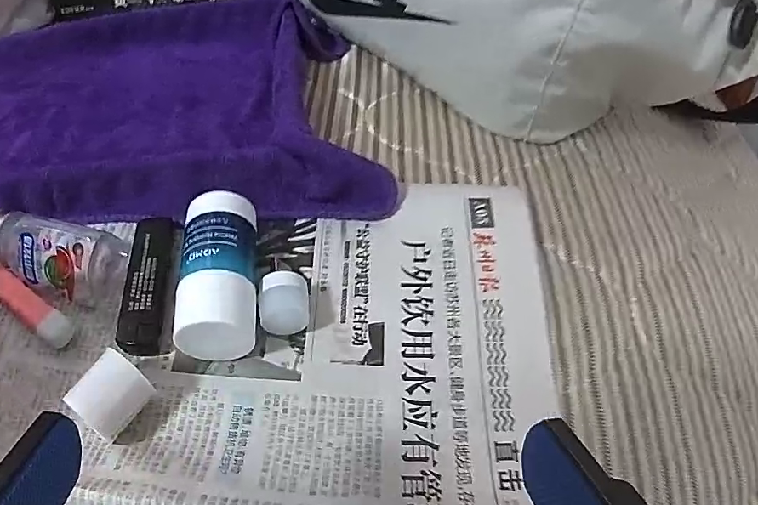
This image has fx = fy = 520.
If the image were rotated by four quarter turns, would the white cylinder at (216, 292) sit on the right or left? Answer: Left.
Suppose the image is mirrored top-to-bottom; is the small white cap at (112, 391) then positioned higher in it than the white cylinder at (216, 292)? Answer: Yes.
